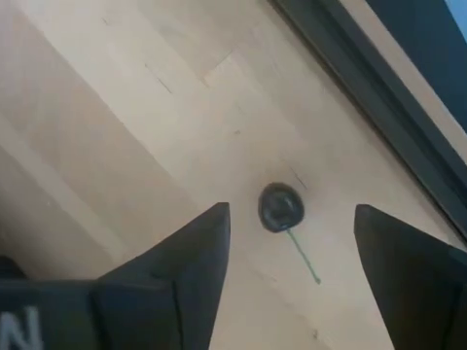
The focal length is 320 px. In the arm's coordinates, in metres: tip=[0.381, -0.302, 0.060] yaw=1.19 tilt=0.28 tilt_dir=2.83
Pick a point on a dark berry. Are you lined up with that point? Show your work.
Dark berry: at (281, 206)
Where the gripper would land: (284, 202)
Offset right in the image ≈ -0.001 m
Offset up in the image ≈ -0.002 m
Image right, in the arm's axes = (cos(yaw), sin(yaw)) = (cos(1.19), sin(1.19)) = (0.372, 0.928)
Image up, in the arm's axes = (-sin(yaw), cos(yaw)) = (-0.928, 0.372)
Move = offset right × image right + offset up × image up = -0.001 × (0.372, 0.928) + (-0.002) × (-0.928, 0.372) = (0.001, -0.002) m
Target = tip + move = (0.381, -0.302) + (0.001, -0.002) = (0.382, -0.304) m
Length of the move = √(0.001² + (-0.002)²) = 0.002 m
Lined up (within 0.02 m)? 0.002 < 0.02, so yes
